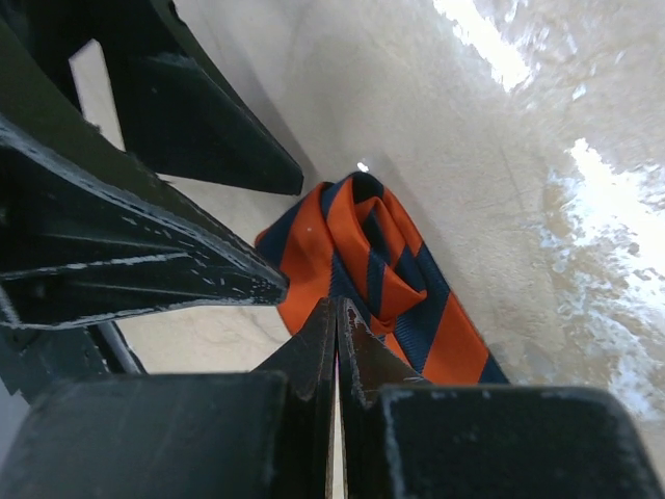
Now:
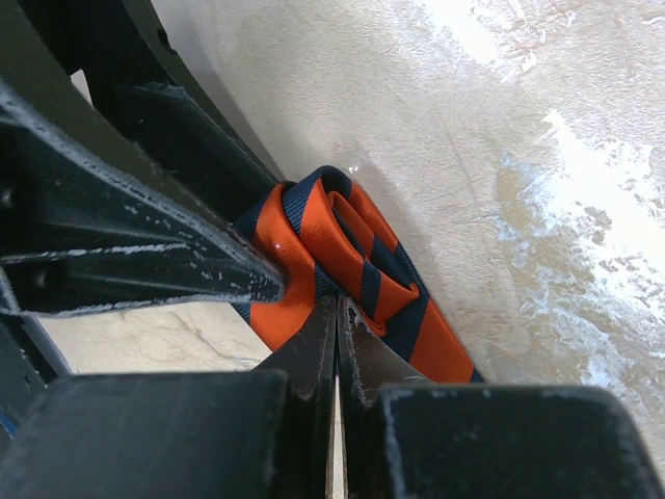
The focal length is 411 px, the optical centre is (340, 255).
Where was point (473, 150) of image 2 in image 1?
[523, 166]
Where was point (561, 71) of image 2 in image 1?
[607, 101]
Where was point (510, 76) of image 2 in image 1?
[561, 103]
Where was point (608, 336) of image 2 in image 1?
[638, 338]
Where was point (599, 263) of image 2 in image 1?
[633, 272]
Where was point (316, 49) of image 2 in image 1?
[386, 70]
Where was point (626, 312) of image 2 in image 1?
[656, 317]
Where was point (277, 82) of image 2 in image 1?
[349, 97]
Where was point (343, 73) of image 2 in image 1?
[409, 92]
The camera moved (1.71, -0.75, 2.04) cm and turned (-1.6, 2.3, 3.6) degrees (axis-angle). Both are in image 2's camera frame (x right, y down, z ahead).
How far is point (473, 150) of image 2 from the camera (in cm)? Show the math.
Same point in image 1: (523, 166)
Lens distortion: small
With the camera's turn undone = (523, 166) rotated by (1.6, -2.3, -3.6) degrees = (499, 145)
Shift in x = 499 - 473 = 26 px
Pixels from centre = 499 - 340 = 159 px
Depth = (focal length * move right - pixels from centre * move ahead) / shift = (411 * 1.71 - 159 * 2.04) / 26 = (702.81 - 324.36) / 26 = 378.45 / 26 = 14.6 cm
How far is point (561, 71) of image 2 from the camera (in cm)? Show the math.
Same point in image 1: (607, 101)
Lens distortion: small
With the camera's turn undone = (607, 101) rotated by (1.6, -2.3, -3.6) degrees = (577, 76)
Shift in x = 577 - 561 = 16 px
Pixels from centre = 577 - 340 = 237 px
Depth = (focal length * move right - pixels from centre * move ahead) / shift = (411 * 1.71 - 237 * 2.04) / 16 = (702.81 - 483.48) / 16 = 219.33 / 16 = 13.7 cm
